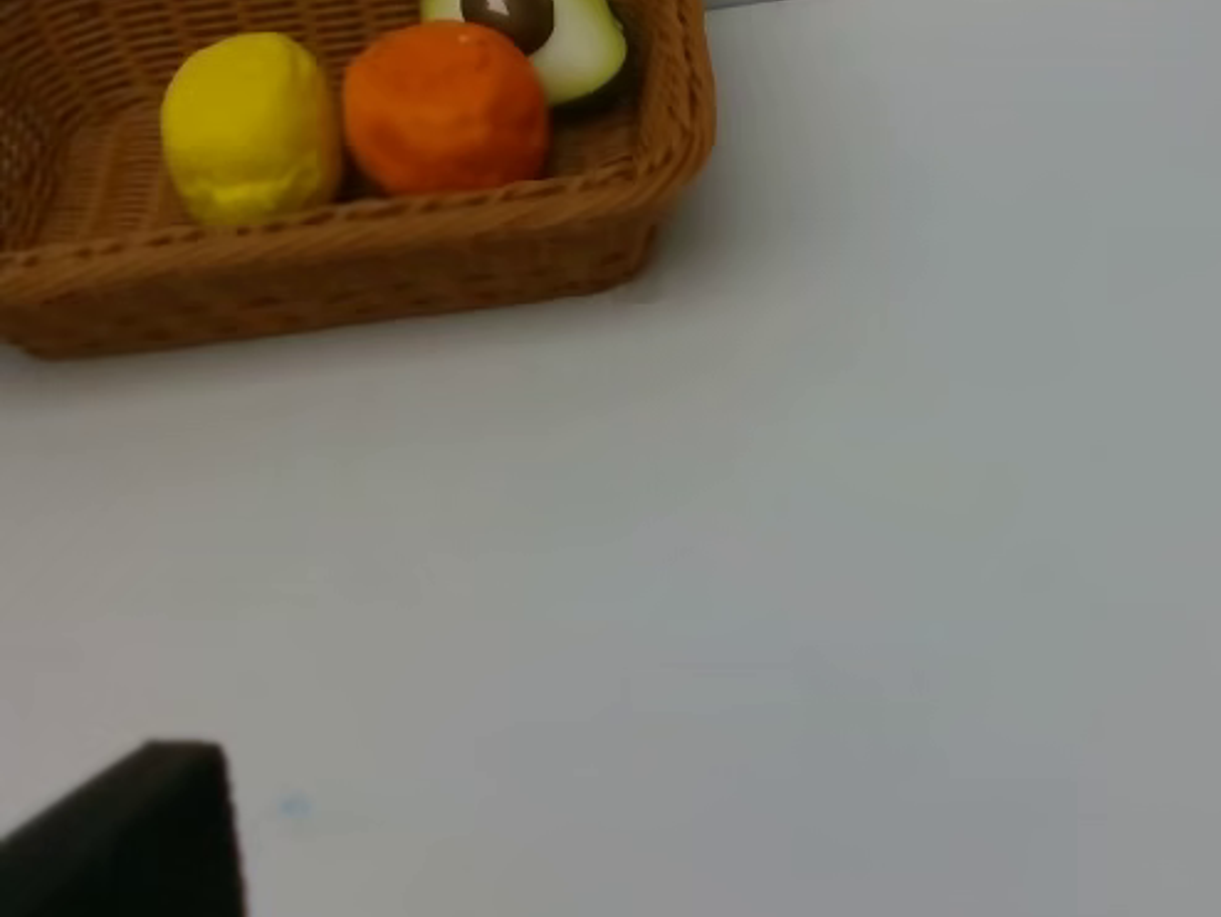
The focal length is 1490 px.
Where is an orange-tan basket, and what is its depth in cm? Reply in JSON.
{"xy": [322, 273], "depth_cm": 51.1}
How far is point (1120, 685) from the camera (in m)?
0.422
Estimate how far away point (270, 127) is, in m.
0.523
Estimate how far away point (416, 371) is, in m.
0.534
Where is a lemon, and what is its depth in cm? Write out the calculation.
Position in the image: (248, 127)
Edges: (163, 158), (334, 101)
Span in pixels = sqrt((334 - 163)**2 + (158 - 101)**2) = 180 px
Actual span ~ 6.2 cm
Distance = focal length * actual span / span in pixels = 1490 * 6.2 / 180 = 51.3 cm
